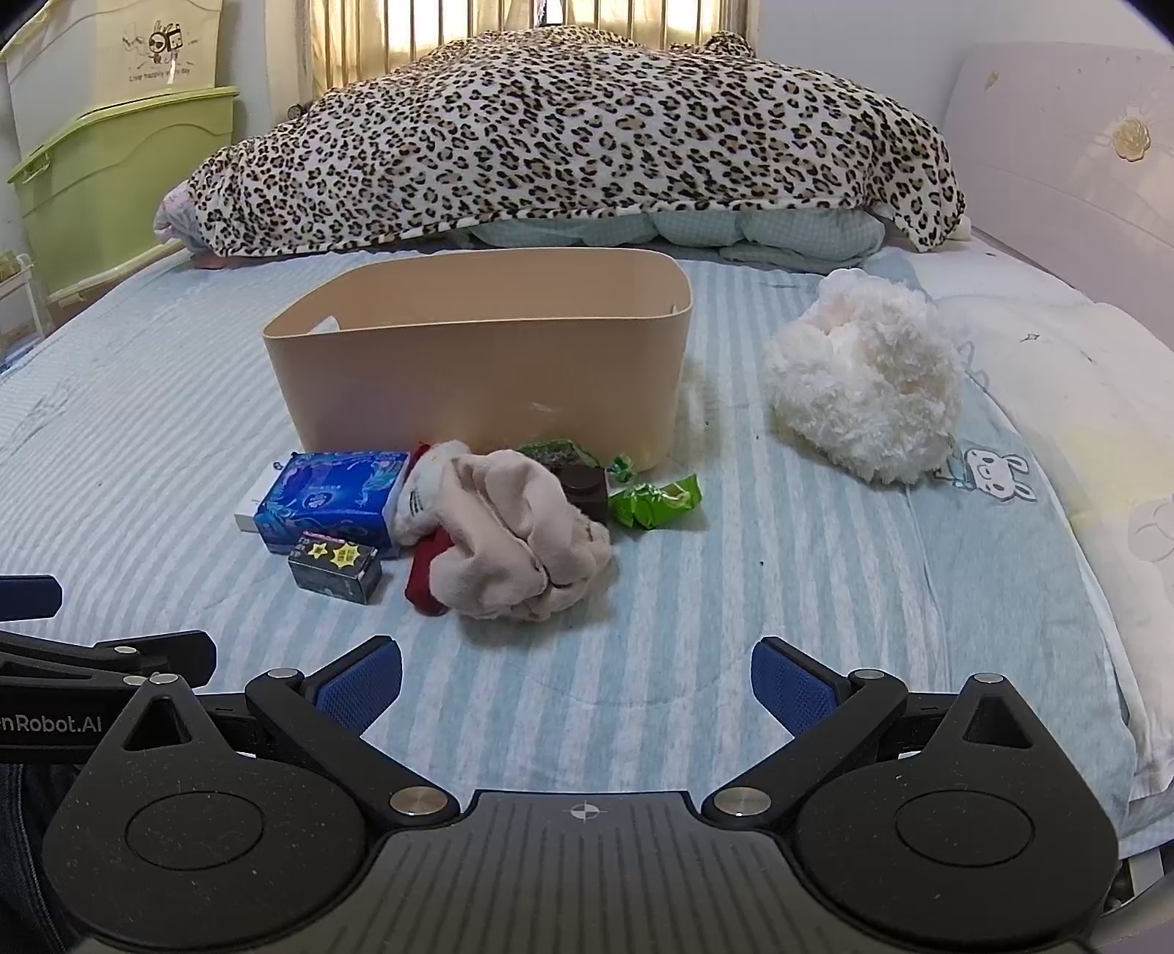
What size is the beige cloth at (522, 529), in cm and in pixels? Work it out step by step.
Physical span ≈ 8.0 cm
Endpoints: (515, 619), (529, 459)
Apparent span = sqrt((529 - 515)^2 + (619 - 459)^2) = 161 px
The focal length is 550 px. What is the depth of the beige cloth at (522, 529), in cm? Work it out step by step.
Depth = focal length * physical span / apparent span = 550 * 8.0 / 161 = 27.3 cm
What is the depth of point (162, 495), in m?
0.36
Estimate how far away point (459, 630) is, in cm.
28.4
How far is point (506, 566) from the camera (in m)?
0.25
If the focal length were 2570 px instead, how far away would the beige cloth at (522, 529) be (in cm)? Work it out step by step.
Depth = focal length * physical span / apparent span = 2570 * 8.0 / 161 = 127.7 cm
